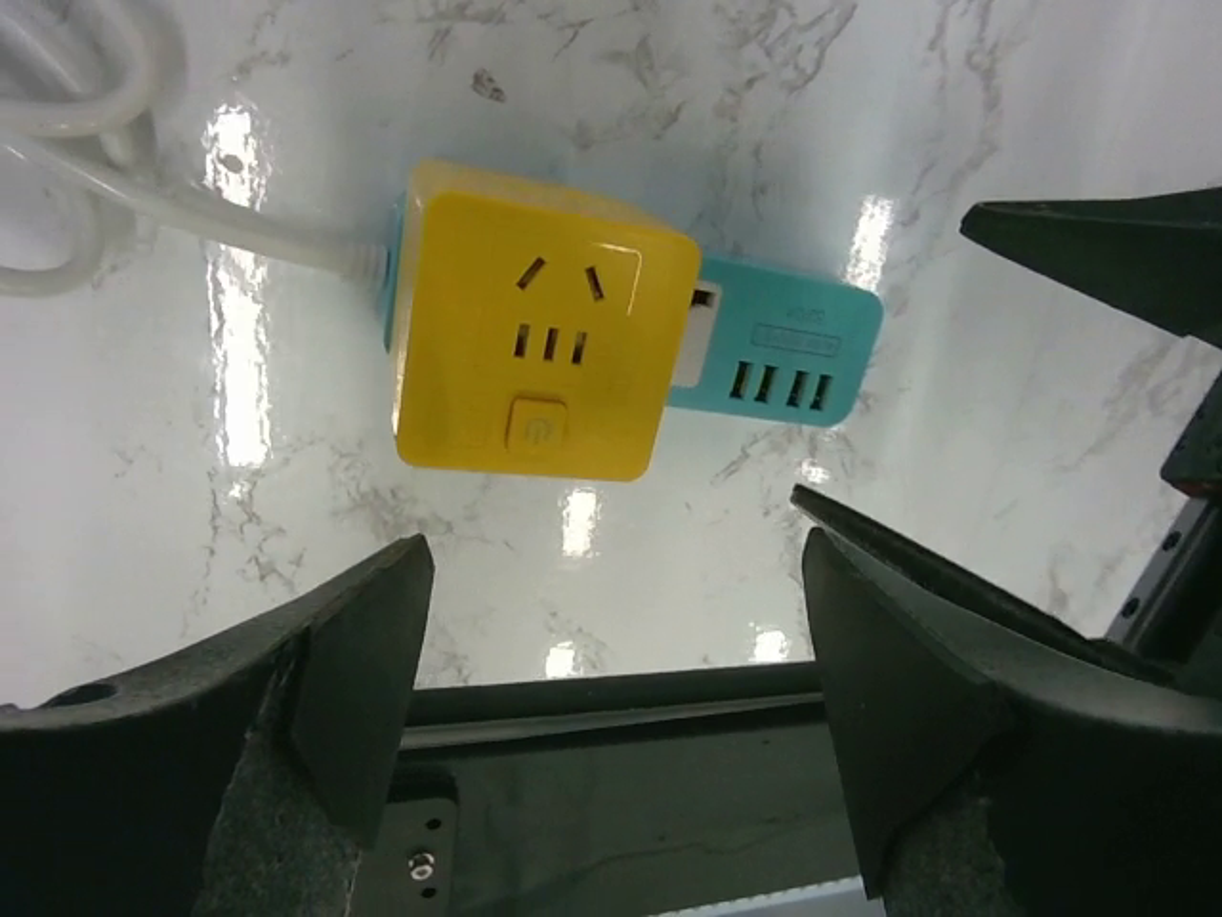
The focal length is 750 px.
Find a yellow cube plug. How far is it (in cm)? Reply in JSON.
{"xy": [545, 295], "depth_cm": 15.4}
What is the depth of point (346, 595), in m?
0.109
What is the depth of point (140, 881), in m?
0.065
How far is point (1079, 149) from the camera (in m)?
0.283
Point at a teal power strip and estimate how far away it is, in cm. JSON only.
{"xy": [778, 344], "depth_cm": 24.4}
